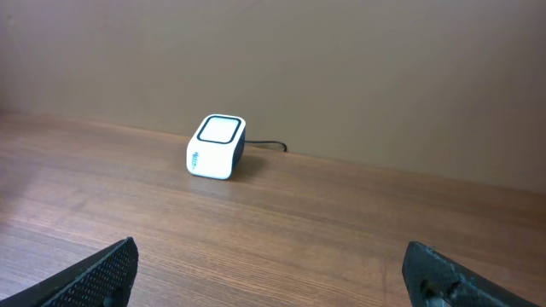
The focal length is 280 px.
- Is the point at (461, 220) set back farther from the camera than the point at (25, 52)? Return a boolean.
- false
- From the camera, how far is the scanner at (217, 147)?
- 19.7 inches
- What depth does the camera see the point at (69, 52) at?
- 27.2 inches
